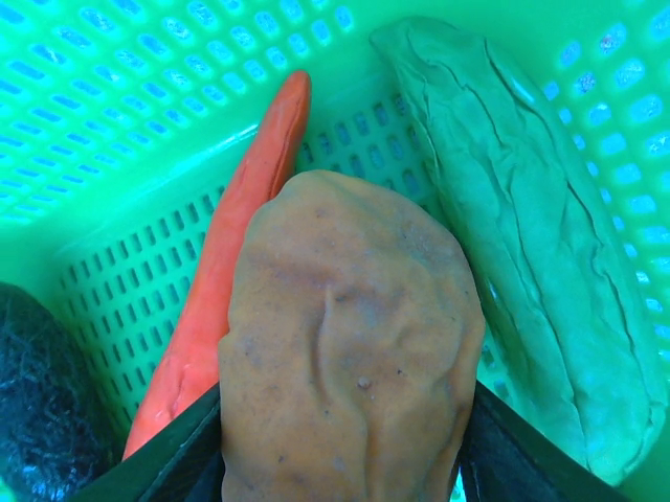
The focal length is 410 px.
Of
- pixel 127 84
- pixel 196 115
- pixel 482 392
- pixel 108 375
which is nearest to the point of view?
pixel 482 392

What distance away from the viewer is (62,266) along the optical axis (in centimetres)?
15.8

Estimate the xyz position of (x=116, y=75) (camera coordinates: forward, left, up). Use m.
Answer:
(0.099, 0.054, 0.043)

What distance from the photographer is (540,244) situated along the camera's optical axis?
90 millimetres

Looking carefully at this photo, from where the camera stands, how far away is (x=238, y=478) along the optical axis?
0.07 meters

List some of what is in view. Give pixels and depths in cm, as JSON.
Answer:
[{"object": "orange carrot", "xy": [218, 266], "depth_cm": 11.6}]

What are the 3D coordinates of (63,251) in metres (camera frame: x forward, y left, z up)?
(0.157, 0.107, 0.000)

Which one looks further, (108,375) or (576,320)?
(108,375)

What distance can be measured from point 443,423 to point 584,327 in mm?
39

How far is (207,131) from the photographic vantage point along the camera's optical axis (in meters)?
0.13

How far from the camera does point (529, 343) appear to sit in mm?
93

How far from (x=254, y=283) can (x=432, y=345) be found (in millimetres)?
37

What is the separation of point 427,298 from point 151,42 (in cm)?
8.5

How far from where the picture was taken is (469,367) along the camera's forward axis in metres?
0.08

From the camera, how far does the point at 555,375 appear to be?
3.58 inches

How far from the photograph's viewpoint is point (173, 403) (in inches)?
4.48

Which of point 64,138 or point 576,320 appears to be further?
point 64,138

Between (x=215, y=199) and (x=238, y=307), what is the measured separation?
0.232 feet
